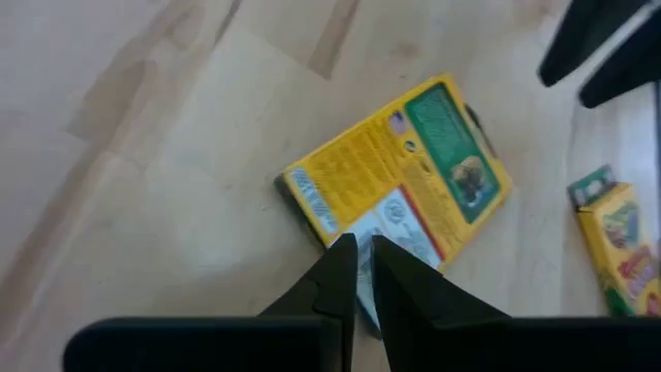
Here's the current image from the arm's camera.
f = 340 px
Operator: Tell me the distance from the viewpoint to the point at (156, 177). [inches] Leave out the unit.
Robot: 4.0
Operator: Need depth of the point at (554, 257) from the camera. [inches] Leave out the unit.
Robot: 7.7
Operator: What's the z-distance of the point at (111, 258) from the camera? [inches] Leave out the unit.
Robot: 3.6
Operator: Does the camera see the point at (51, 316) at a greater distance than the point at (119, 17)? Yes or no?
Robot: no
